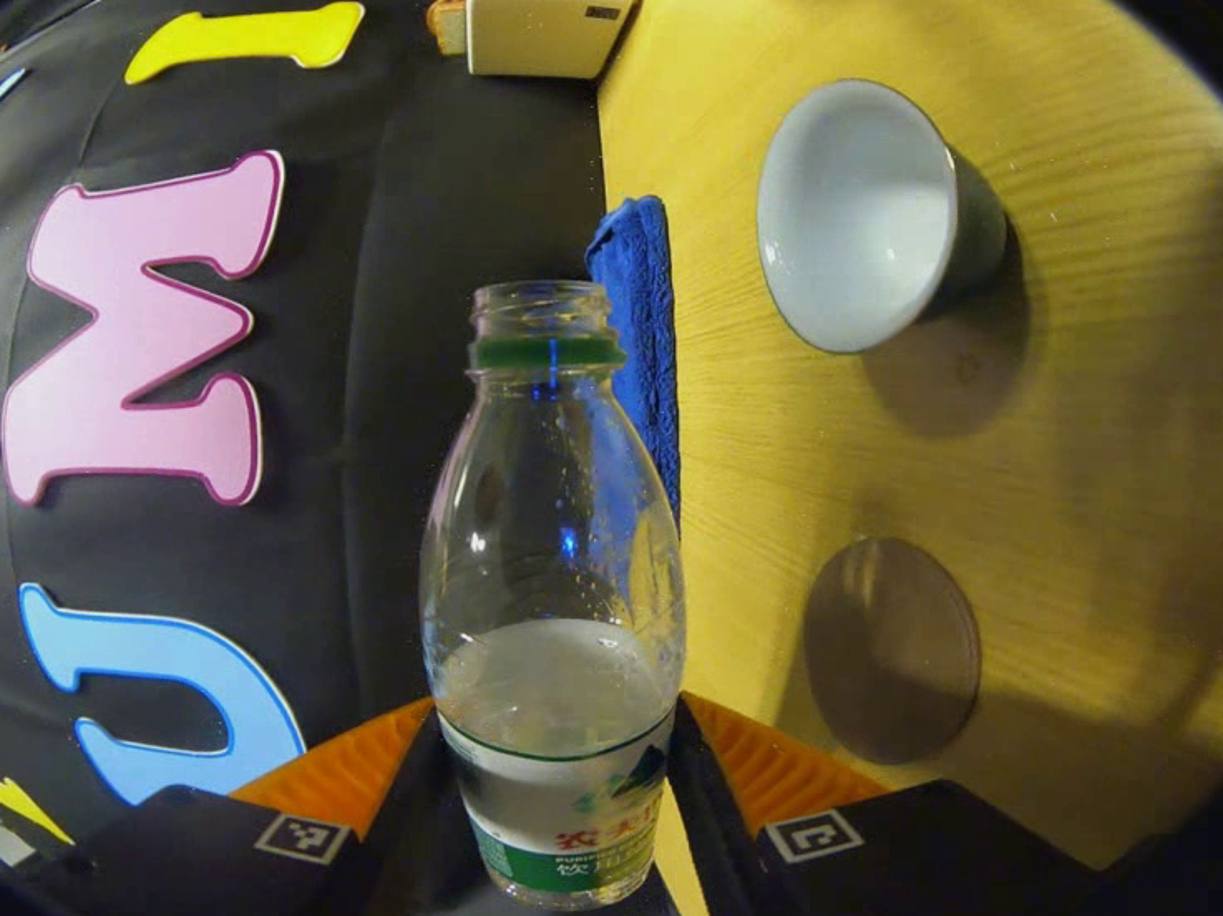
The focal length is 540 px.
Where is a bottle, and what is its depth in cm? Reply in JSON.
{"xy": [548, 561], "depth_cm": 9.6}
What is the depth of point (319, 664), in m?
0.42
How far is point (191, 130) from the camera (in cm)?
34.2
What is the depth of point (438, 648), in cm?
10.3
